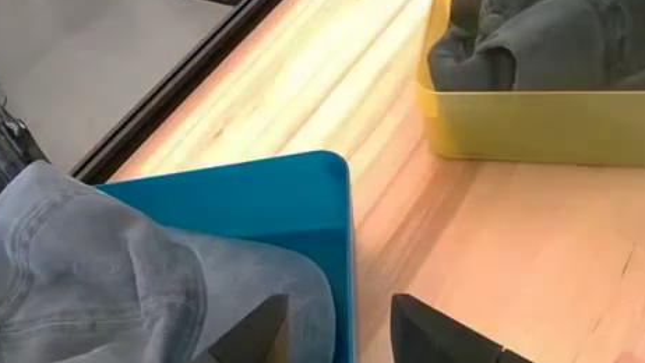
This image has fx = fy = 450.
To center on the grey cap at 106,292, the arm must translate left.
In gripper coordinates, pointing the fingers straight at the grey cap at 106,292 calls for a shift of 11.2 cm left and 5.1 cm down.
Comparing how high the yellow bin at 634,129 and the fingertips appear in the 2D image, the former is higher.
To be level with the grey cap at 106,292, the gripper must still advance 11.5 cm.
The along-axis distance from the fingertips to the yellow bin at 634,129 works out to 15.3 cm.
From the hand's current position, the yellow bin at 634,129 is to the right.
